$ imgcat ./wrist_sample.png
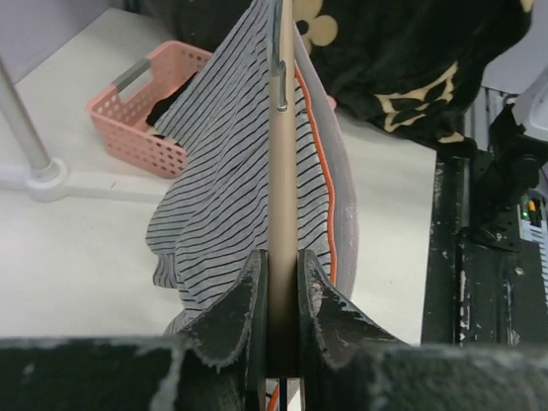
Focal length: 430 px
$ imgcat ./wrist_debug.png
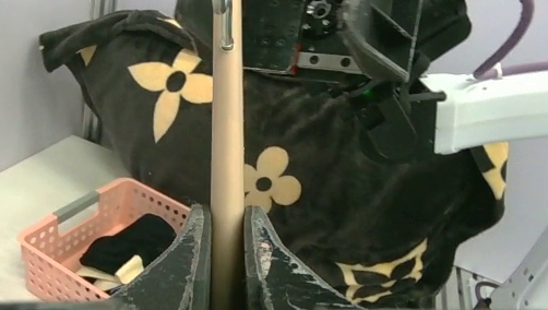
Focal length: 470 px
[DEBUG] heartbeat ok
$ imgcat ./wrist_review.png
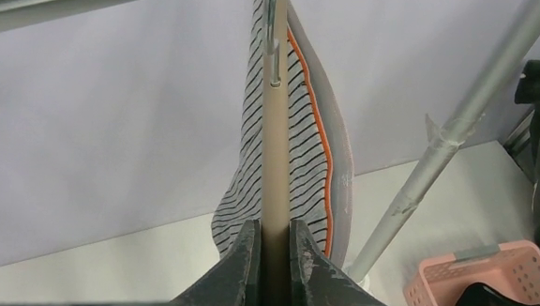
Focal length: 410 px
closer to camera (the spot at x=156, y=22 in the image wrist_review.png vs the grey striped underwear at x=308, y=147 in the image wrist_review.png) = grey striped underwear at x=308, y=147 in the image wrist_review.png
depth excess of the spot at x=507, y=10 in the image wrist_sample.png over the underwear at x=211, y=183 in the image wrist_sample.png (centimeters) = 33.4
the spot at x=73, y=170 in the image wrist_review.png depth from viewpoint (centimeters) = 47.8
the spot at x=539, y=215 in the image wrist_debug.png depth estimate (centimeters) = 81.9
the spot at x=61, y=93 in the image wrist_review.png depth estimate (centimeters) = 39.6
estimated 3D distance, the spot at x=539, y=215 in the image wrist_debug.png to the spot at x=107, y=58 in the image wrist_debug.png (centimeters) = 75.6
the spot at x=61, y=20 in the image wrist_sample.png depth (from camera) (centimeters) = 77.3
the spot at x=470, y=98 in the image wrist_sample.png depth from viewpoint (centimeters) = 68.9
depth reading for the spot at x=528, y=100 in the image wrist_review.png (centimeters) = 62.2
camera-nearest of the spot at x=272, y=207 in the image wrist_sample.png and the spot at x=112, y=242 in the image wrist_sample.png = spot at x=272, y=207 in the image wrist_sample.png
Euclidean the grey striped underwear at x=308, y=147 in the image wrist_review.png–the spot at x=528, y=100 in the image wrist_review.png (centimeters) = 60.3
